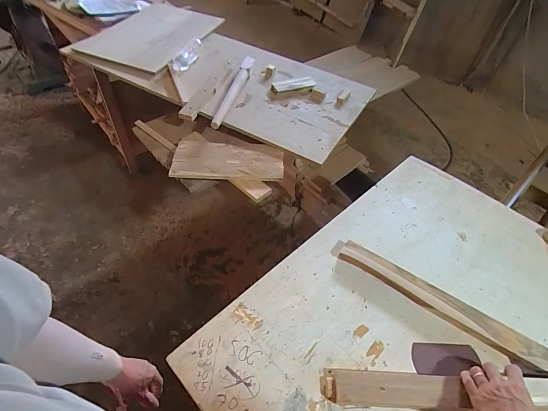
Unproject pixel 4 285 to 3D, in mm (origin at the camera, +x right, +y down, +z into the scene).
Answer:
(-275, 82, 327)

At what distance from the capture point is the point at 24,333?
35.0 centimetres

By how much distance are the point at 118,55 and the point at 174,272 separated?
1170 mm

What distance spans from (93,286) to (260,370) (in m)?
1.444

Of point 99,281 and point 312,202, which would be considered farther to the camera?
point 99,281

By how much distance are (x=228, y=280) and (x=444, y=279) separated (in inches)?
48.32

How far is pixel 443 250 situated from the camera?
2.394ft

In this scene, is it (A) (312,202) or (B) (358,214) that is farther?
(A) (312,202)

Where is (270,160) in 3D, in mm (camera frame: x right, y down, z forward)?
(-11, -145, 1029)

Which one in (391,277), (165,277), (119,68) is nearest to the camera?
(391,277)

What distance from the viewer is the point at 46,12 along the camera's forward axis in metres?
1.889

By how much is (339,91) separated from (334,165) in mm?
317

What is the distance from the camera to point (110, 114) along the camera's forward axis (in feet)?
6.473

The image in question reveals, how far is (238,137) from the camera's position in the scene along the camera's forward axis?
1.149 m

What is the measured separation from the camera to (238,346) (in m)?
0.572

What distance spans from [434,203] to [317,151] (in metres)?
0.403

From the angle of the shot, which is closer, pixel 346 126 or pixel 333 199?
pixel 346 126

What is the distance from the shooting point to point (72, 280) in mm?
1702

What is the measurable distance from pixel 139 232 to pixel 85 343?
1.426 metres

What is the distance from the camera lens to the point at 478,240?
2.470 feet

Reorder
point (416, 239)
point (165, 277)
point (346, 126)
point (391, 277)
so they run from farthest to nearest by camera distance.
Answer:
point (165, 277), point (346, 126), point (416, 239), point (391, 277)

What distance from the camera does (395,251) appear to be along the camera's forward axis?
72.4 centimetres

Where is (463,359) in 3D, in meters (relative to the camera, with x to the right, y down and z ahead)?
(0.339, 0.275, 0.572)
